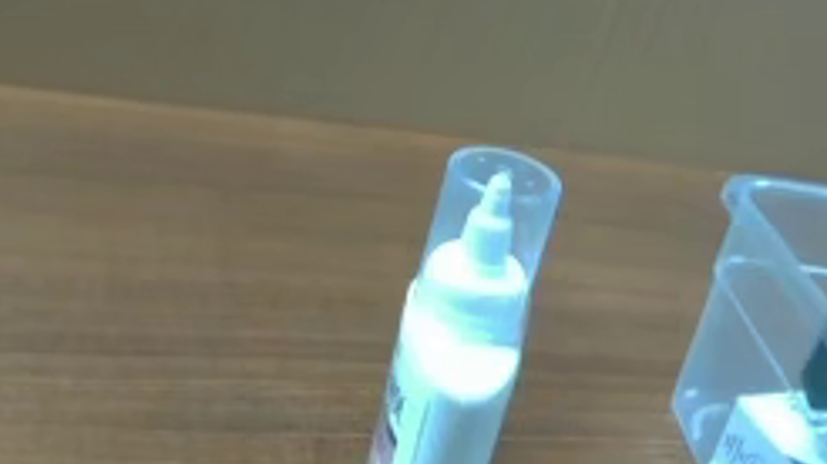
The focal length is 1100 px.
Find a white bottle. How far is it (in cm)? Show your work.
Pixel: (468, 300)
Opposite edges: (391, 374), (505, 402)
Size in pixels = sqrt((505 - 391)^2 + (402 - 374)^2) = 117 px
Physical size: about 3.0 cm
Distance = focal length * physical size / size in pixels = 1100 * 3.0 / 117 = 28.2 cm
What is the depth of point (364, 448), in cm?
38.2
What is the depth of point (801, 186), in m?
0.389
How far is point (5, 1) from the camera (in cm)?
55.8
